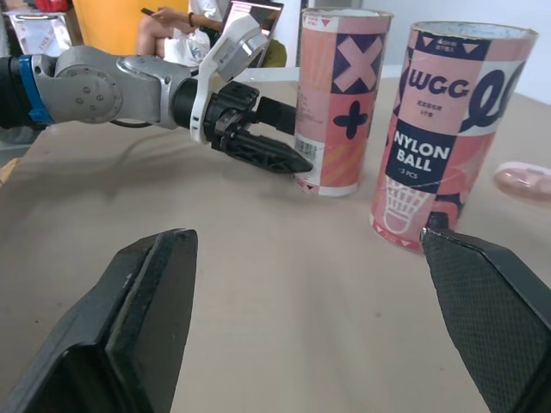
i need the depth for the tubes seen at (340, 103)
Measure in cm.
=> 26.1 cm.
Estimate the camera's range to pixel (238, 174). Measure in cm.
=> 32.5 cm.
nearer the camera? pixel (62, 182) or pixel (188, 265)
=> Pixel (188, 265).
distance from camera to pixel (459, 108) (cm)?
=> 18.9 cm.
